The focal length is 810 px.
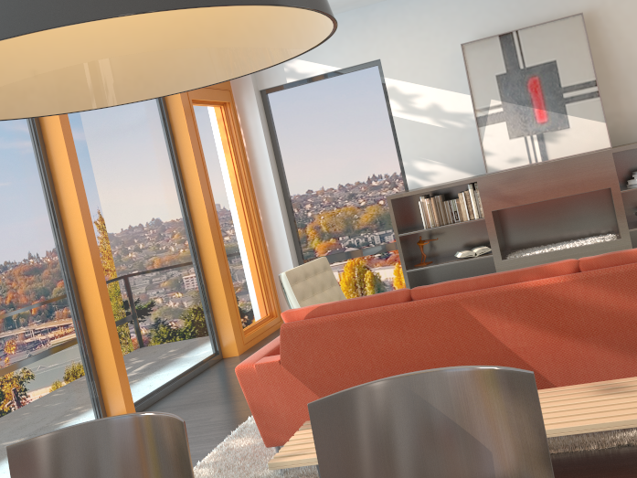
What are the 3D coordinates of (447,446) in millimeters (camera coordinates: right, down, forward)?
(274, 440, 1736)

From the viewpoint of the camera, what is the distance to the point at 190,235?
7692 mm

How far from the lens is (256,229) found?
8.78 m

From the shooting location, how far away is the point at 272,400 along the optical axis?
13.1 feet

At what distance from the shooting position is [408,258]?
8158mm

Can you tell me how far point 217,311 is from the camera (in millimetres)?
7774

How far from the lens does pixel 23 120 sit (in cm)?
571

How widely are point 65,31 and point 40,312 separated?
4592mm

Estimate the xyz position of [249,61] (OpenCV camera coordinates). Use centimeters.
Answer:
(-11, -28, 126)

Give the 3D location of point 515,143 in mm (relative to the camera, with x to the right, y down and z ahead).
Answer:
(1927, -927, 7807)

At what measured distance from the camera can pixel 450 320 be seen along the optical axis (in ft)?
11.9

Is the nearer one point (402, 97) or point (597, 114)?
point (597, 114)

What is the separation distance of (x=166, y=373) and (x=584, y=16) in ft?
16.9

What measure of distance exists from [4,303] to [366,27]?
4.84 meters

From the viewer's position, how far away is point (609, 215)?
7314 millimetres

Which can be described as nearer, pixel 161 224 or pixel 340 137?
pixel 161 224

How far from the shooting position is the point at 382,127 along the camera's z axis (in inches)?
339

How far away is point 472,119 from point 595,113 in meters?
1.24

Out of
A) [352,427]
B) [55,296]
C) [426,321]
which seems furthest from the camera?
[55,296]

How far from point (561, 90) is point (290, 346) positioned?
194 inches

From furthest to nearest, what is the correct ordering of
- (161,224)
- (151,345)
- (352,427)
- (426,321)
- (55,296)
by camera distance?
(161,224), (151,345), (55,296), (426,321), (352,427)

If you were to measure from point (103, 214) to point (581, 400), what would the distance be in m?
4.31

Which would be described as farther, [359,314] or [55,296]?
[55,296]
